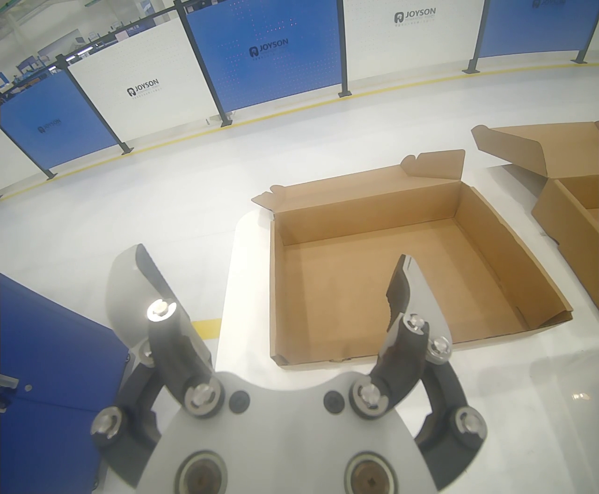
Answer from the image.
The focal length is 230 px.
> Is point <212, 171> nearer than 4 meters to the camera or not?
A. No
B. Yes
B
> Guess how far point <124, 152> is from the lens.
A. 3.08 meters
B. 6.53 meters
C. 4.49 meters
D. 9.50 meters
A
> Roughly how much farther back than point <324, 481> is point <384, 76>?
A. 2.47 meters
B. 1.35 meters
A
> I need to know if point <508, 62> is closer than 6 meters to the camera.
A. Yes
B. No
A
> Of point <522, 211> and point <175, 232>, which sits deeper in the scene?
A. point <522, 211>
B. point <175, 232>
B
